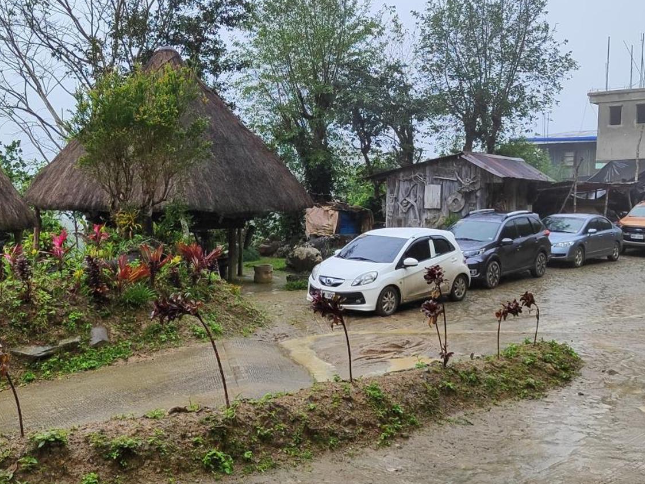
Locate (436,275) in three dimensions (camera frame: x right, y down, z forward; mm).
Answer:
(1315, 379, 8475)

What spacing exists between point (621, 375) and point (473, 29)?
24.5 metres

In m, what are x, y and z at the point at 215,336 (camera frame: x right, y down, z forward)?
(-1.56, 1.37, 10.58)

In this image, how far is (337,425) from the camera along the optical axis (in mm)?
5993

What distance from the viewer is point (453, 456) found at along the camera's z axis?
5801 millimetres

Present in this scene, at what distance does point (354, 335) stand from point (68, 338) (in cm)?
449

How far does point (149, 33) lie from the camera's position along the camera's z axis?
979 inches

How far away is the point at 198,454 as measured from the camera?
207 inches

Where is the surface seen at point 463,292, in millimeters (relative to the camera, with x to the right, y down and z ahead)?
(3001, 1067, 15652)

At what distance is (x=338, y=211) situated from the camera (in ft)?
89.2

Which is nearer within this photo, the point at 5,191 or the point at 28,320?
the point at 28,320

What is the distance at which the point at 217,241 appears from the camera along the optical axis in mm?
22998

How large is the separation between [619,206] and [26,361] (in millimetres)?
29980

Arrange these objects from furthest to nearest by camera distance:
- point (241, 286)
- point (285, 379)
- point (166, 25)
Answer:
point (166, 25)
point (241, 286)
point (285, 379)

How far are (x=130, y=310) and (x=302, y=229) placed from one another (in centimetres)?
1802

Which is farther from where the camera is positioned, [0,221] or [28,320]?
[0,221]

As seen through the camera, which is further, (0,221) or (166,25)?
(166,25)

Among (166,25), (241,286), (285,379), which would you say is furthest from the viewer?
(166,25)

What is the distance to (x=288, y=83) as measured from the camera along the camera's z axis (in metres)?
28.2

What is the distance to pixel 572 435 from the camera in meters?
6.51

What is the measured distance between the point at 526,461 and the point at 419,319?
7.46 m

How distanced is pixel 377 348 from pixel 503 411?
11.9ft

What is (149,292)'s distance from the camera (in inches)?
411
